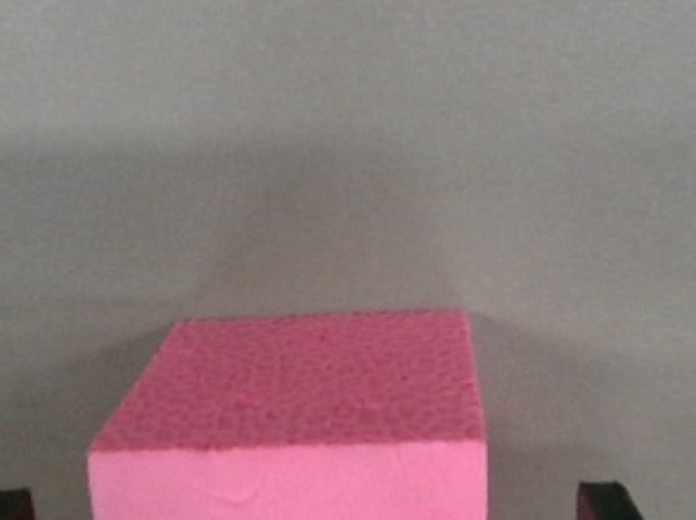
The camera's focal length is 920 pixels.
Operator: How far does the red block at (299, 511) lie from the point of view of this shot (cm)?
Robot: Depth: 13.3 centimetres.
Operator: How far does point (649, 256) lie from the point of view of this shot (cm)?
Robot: Depth: 18.2 centimetres.
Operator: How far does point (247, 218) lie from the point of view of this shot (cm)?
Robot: Depth: 18.7 centimetres.
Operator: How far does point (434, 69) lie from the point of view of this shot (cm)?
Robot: Depth: 17.6 centimetres.
